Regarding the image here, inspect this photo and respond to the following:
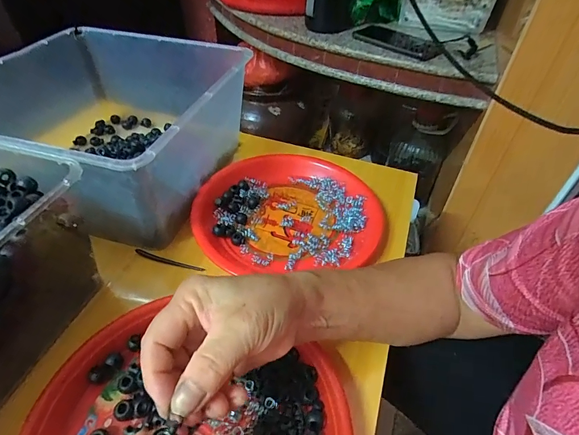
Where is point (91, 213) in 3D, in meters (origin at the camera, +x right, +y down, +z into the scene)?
(-0.219, -0.004, 0.393)

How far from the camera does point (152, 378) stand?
0.20 meters

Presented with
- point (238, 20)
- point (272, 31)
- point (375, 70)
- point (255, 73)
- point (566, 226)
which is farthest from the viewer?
point (255, 73)

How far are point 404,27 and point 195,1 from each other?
1.951 feet

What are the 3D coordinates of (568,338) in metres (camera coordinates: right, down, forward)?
(0.179, 0.077, 0.228)

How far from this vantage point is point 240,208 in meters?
0.46

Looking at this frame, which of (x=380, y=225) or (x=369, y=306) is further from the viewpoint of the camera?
(x=380, y=225)

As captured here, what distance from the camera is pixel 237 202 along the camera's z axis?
466 millimetres

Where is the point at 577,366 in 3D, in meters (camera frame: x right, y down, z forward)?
(0.174, 0.090, 0.216)

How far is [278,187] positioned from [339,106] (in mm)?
900

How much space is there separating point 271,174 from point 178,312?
1.066ft

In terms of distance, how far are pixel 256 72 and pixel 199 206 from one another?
706mm

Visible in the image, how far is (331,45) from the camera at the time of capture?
2.306 feet

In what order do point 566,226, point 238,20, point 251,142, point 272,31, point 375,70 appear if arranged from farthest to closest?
1. point 238,20
2. point 272,31
3. point 375,70
4. point 251,142
5. point 566,226

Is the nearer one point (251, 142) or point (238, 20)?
point (251, 142)

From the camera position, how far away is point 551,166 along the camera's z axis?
704 mm

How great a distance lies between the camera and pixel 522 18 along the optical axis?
73.1 centimetres

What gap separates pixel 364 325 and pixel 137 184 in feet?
0.78

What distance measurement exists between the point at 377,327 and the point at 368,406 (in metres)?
0.08

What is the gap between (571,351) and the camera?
8.83 inches

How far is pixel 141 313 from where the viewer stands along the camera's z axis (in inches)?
13.13

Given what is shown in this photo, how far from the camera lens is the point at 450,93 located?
0.66 metres

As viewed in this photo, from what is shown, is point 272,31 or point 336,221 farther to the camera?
point 272,31
